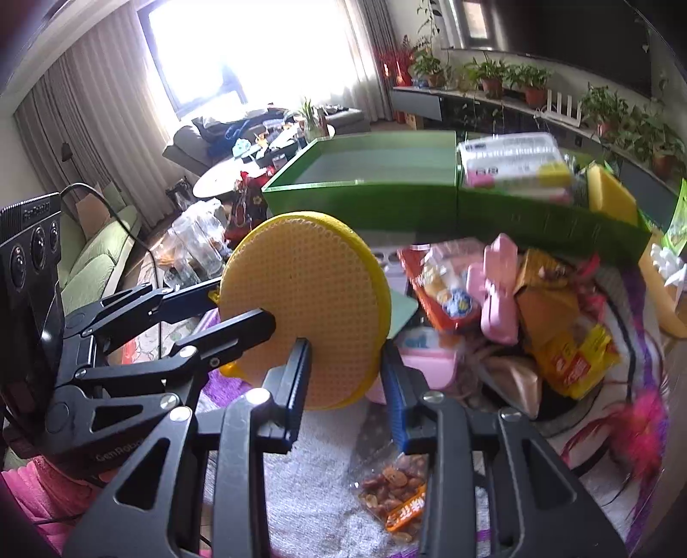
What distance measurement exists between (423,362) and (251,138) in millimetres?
1624

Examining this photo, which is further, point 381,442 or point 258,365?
point 381,442

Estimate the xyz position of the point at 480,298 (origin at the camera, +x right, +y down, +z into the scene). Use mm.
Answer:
(105, 14, 185)

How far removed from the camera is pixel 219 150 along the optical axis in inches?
54.82

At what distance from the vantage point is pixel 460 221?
0.936 feet

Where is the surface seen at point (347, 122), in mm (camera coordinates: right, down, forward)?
(18, -1163, 1705)

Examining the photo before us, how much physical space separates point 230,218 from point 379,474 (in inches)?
31.05

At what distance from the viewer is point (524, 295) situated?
15.5 cm

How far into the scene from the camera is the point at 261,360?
0.132 metres

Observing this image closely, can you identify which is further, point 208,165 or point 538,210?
point 208,165

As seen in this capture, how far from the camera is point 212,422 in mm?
66

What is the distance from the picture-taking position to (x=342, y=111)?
1.744 metres

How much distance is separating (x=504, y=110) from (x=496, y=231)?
5.034 feet

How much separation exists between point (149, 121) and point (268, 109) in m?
1.268

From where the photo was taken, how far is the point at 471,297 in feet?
0.614

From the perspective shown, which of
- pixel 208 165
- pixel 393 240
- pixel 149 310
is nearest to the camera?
pixel 149 310

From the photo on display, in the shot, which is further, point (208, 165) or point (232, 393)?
point (208, 165)

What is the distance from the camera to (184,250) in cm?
72.2

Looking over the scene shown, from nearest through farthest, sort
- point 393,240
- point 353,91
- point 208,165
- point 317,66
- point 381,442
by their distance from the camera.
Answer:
point 381,442 → point 393,240 → point 208,165 → point 317,66 → point 353,91

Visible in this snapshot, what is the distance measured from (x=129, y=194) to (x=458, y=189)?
2.796 metres

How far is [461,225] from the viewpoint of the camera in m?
0.289

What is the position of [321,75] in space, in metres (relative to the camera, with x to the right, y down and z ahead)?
(-0.231, -2.019, 2.015)

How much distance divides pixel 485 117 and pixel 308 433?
1927mm
